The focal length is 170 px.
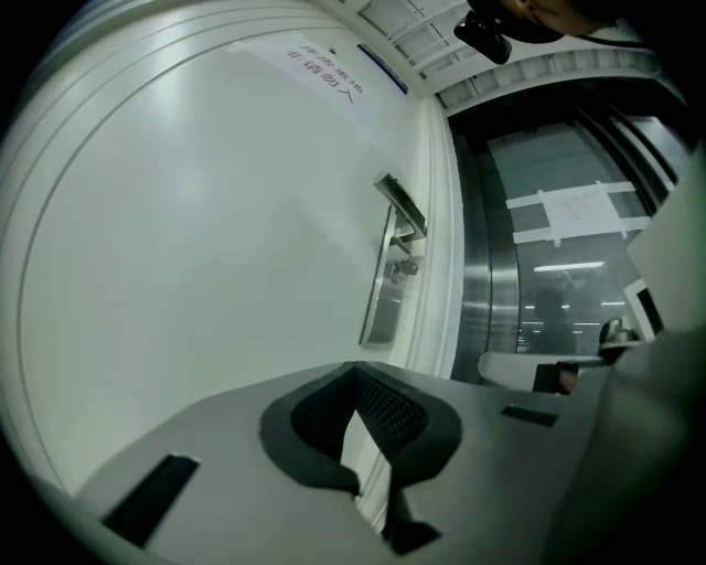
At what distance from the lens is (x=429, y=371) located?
0.924 feet

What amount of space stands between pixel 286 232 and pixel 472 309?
55.4cm

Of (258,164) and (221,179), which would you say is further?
(258,164)

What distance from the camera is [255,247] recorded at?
0.153 m

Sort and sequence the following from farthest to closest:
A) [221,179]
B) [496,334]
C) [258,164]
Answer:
[496,334], [258,164], [221,179]

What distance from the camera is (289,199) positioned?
0.577 feet

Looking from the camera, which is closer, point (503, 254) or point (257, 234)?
point (257, 234)

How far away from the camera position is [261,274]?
0.516ft

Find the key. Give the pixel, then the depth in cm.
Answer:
[404,266], 27.0 cm

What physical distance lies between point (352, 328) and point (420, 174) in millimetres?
431

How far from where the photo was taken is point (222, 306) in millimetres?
132

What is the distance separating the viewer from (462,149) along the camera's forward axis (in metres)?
0.672

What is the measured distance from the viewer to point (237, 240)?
14.2 cm

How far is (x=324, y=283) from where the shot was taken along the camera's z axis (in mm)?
205

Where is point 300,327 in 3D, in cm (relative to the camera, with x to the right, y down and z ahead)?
(-5.9, 5.1, 18.2)

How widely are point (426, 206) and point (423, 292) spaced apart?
0.668 ft

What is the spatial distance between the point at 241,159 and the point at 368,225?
19.9cm

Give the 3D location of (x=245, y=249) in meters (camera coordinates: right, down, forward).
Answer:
(-0.106, -0.032, 0.147)
